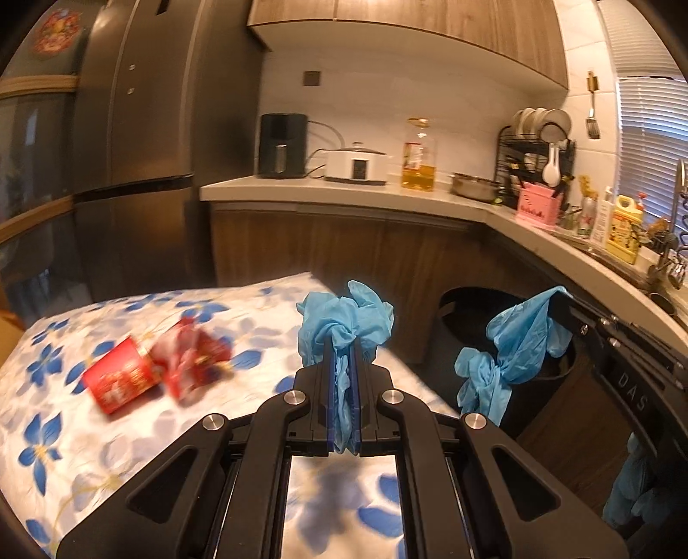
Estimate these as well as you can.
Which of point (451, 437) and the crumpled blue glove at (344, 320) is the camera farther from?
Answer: The crumpled blue glove at (344, 320)
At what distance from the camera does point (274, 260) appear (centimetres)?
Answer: 90.8 centimetres
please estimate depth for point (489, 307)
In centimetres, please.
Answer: 40.9 centimetres
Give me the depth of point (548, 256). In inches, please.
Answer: 18.4 inches
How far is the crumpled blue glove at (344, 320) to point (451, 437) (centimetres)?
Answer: 7.3 centimetres
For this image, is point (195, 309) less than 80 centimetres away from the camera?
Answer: Yes
